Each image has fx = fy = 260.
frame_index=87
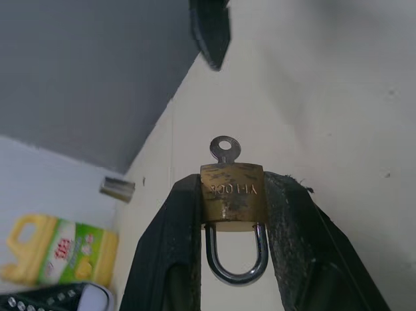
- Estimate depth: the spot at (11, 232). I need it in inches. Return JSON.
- {"estimate_in": 20.4}
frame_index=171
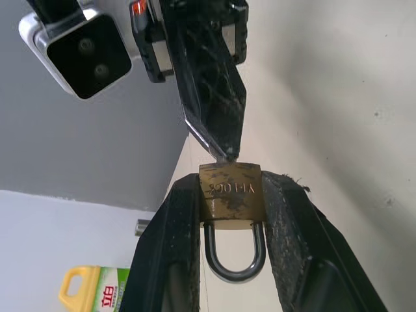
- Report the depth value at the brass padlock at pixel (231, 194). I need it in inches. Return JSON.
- {"estimate_in": 3.5}
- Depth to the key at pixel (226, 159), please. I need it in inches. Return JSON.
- {"estimate_in": 4.1}
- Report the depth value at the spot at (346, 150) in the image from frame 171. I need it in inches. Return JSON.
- {"estimate_in": 6.5}
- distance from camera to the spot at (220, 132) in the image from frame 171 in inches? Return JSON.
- {"estimate_in": 4.1}
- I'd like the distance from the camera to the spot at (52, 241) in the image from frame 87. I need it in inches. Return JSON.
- {"estimate_in": 20.3}
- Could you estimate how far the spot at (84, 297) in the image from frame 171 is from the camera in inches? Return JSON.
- {"estimate_in": 20.5}
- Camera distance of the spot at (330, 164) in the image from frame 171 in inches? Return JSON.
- {"estimate_in": 7.0}
